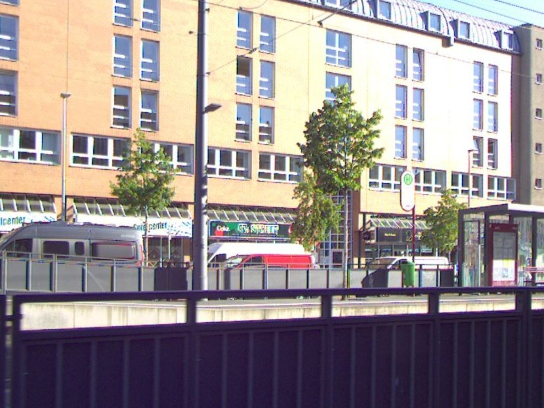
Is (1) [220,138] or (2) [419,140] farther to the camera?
(2) [419,140]

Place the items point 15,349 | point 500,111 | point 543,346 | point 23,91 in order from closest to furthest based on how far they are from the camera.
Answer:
point 543,346, point 15,349, point 23,91, point 500,111

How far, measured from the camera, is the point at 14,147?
32.9m

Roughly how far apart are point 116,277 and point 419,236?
27.6 metres

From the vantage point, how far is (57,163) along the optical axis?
33.8 metres

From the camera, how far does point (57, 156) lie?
33.9 metres

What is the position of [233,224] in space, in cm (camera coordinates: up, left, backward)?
(-117, 231, -3874)

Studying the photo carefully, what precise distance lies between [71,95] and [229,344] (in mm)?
27847

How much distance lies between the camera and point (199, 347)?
9.16 meters

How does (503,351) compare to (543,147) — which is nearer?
(503,351)

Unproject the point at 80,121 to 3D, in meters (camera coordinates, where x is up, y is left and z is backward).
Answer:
(4.25, 10.37, -34.59)

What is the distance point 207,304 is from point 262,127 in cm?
3085

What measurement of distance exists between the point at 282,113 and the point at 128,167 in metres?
10.8

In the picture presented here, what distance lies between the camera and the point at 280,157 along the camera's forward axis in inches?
1751

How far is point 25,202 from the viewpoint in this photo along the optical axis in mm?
32697

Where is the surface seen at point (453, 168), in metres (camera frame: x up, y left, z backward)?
(2.50, -13.51, -49.59)

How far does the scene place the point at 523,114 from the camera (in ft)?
174

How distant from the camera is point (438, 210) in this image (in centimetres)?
3925

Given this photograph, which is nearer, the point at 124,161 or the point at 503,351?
the point at 503,351

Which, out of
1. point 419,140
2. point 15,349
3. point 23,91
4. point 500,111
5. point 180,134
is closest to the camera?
point 15,349

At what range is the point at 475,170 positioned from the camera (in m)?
50.9

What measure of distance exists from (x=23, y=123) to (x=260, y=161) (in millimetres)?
16344

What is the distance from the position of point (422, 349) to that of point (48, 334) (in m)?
8.49
